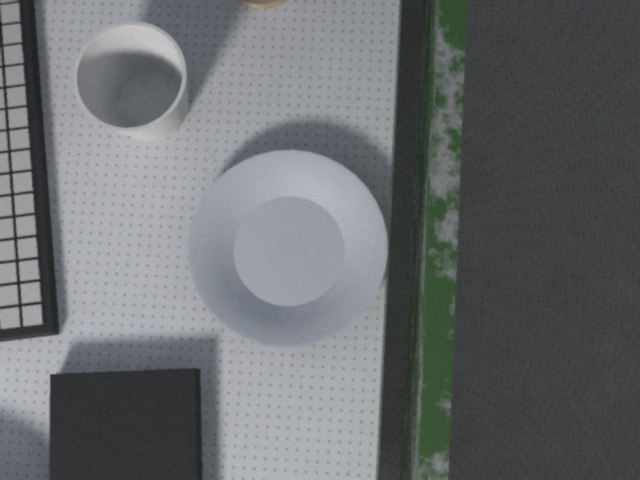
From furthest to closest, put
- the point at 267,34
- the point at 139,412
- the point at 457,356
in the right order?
the point at 457,356 > the point at 267,34 > the point at 139,412

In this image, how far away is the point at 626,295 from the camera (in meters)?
1.568

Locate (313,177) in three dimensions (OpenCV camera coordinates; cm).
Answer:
(-0.5, -5.2, 90.4)

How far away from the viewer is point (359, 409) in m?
0.884

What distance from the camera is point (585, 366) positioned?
155.6 centimetres

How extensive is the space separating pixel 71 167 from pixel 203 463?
27.7 centimetres

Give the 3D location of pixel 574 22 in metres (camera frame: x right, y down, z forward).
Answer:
(0.387, -0.331, 1.638)

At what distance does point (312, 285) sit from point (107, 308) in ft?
0.573

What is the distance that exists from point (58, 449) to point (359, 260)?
288mm

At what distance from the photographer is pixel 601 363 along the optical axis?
1.555 m

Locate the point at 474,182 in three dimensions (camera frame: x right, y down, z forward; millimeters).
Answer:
(230, -86, 1608)

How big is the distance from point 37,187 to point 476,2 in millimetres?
935

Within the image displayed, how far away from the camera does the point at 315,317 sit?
0.887m

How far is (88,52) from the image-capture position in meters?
0.865

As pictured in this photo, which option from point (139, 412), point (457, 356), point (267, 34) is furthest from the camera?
point (457, 356)

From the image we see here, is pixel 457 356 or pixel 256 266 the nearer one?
pixel 256 266

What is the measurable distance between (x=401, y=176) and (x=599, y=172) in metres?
0.293

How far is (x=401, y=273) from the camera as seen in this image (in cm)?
159.3

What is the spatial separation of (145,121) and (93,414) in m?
0.252

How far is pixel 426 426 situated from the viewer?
0.736 metres

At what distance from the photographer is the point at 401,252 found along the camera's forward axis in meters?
1.598

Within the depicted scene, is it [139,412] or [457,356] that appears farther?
[457,356]
